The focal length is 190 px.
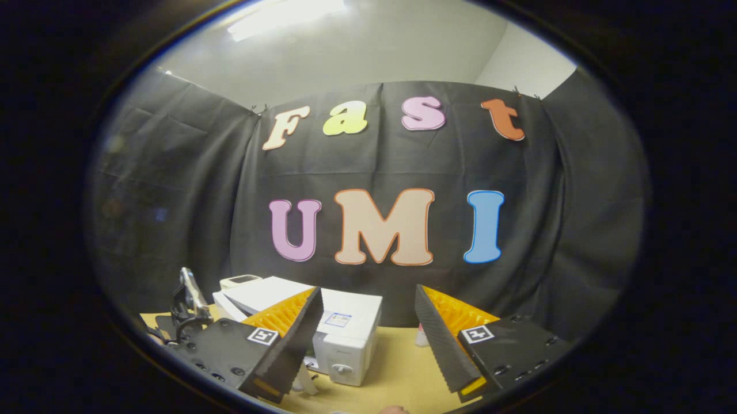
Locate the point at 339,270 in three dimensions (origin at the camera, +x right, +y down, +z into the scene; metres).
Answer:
(-0.119, 0.264, 0.687)

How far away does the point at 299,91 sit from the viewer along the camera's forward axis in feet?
2.949

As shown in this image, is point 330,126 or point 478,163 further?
point 330,126

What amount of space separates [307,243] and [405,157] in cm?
55.1

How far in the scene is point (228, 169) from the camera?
83.4cm

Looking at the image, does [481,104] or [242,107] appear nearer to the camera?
[481,104]

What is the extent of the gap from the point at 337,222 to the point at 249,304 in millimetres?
463

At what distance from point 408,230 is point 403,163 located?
11.00 inches

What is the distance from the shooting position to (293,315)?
3.74 inches

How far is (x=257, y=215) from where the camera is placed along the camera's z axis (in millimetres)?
813

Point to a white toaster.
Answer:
(240, 282)

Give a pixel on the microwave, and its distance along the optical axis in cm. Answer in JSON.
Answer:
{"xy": [345, 325], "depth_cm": 33.4}

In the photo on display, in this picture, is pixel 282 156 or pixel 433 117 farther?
pixel 282 156

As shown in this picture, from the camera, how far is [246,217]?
32.96 inches

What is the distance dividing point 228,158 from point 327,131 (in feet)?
2.141

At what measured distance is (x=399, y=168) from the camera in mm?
658

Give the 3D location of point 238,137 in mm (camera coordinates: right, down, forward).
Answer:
(-821, -522, 851)

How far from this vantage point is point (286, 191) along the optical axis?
777mm

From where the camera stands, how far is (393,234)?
64.5 cm
